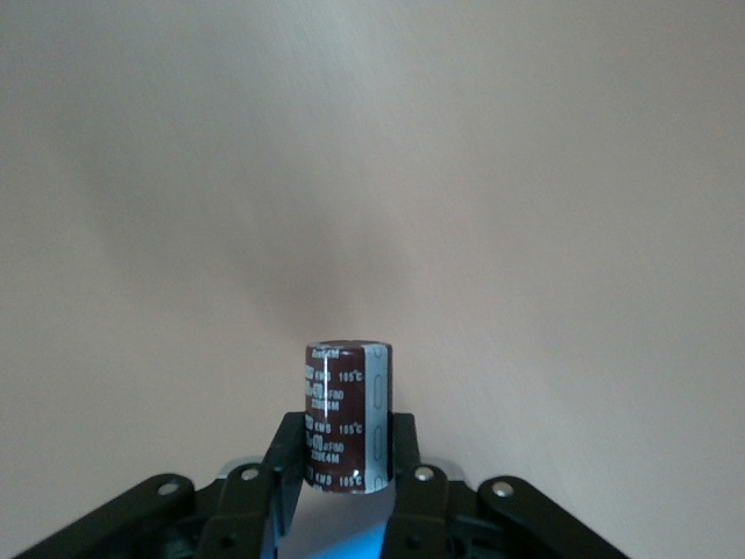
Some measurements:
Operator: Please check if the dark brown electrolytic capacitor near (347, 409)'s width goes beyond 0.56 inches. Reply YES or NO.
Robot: YES
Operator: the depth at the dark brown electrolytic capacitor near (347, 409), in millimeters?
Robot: Around 137 millimeters.
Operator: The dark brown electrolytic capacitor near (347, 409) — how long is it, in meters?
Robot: 0.05 meters end to end.
